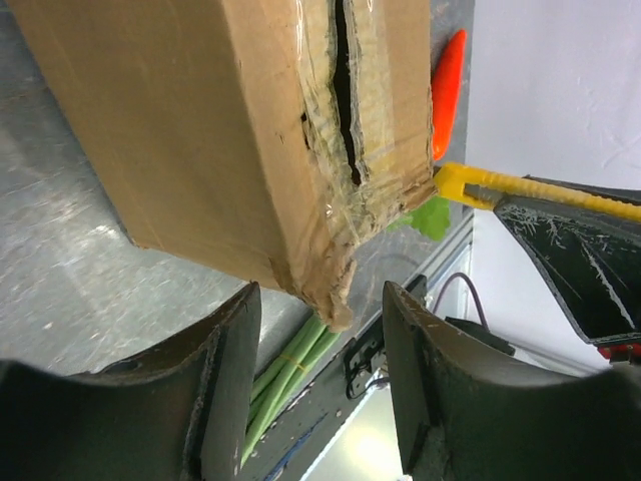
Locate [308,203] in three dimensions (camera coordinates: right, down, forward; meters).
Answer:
(-0.006, -0.013, 0.142)

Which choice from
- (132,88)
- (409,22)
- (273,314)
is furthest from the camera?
(273,314)

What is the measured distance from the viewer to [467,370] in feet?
0.22

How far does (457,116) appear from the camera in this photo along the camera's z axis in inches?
22.49

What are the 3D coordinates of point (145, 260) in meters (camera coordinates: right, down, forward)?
(-0.112, 0.011, 0.241)

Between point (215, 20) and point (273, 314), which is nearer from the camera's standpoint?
point (215, 20)

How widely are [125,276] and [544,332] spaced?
77.0cm

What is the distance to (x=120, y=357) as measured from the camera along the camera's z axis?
244 mm

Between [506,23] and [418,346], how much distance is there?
1.968 ft

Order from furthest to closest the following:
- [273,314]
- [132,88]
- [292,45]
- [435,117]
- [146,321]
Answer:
1. [435,117]
2. [273,314]
3. [146,321]
4. [132,88]
5. [292,45]

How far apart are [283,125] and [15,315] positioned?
174 millimetres

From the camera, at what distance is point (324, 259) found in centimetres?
15.6

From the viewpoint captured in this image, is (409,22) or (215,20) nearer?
(215,20)

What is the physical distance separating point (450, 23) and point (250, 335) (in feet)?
1.63

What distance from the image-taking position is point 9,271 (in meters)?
0.19

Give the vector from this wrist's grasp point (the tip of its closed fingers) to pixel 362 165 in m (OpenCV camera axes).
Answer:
(0.017, -0.051, 0.015)

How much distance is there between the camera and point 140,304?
0.807ft

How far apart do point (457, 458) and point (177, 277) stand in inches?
9.08

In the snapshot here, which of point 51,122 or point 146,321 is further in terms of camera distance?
point 146,321

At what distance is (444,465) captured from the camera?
7.4cm

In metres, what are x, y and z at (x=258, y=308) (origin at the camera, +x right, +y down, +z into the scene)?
(-0.024, 0.024, 0.140)

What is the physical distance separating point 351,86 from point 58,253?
0.17 metres

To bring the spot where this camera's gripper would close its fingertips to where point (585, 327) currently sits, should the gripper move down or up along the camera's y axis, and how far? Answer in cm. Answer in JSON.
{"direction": "down", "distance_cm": 2.3}

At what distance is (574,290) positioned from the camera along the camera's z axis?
0.19 meters

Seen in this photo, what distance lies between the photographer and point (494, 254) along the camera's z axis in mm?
747

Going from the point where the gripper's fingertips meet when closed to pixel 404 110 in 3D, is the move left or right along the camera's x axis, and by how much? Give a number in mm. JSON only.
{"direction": "right", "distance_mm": 38}

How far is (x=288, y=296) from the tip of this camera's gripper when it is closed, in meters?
0.22
